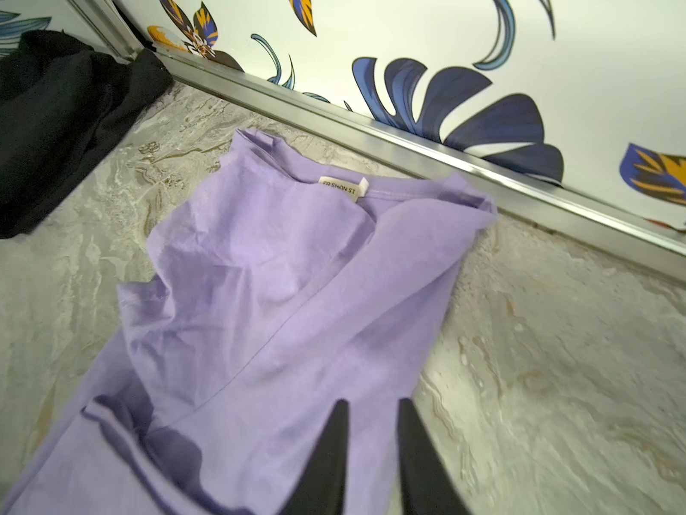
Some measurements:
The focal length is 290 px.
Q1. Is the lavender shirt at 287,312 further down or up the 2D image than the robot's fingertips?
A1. up

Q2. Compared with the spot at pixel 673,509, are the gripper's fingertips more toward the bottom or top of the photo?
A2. top

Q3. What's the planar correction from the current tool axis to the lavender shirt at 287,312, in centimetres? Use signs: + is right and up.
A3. -6.2, -3.4

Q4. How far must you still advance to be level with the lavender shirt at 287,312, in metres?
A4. 0.095

